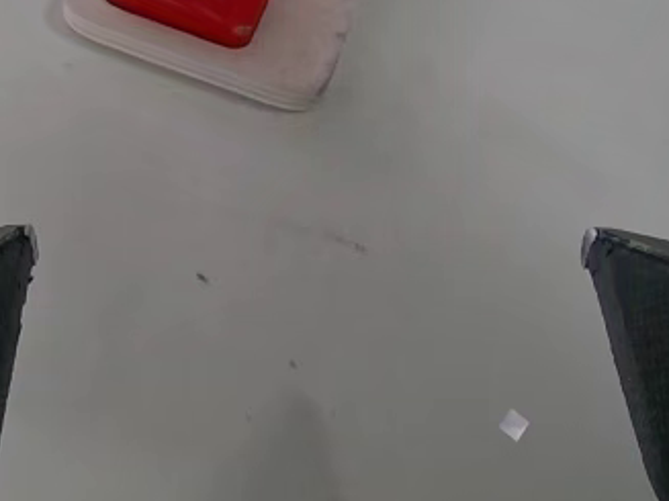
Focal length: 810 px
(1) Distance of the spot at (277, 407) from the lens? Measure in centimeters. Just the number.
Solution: 14.5
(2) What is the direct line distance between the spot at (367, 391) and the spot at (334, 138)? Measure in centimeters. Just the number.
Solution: 5.4
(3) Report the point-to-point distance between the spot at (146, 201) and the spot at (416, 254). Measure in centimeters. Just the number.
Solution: 5.4
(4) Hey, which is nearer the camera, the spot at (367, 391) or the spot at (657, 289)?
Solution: spot at (657, 289)
